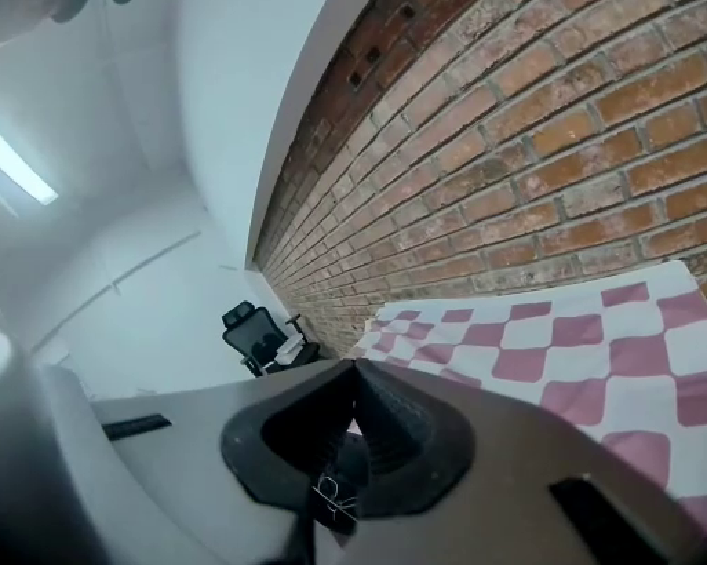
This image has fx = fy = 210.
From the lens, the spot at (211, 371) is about 2.10 metres away.
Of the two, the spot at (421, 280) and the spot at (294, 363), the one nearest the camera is the spot at (421, 280).
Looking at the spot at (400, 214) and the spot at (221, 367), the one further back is the spot at (221, 367).
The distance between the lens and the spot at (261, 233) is 1.52 metres.
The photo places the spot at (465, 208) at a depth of 0.39 metres.
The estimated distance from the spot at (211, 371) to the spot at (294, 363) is 1.23 metres.
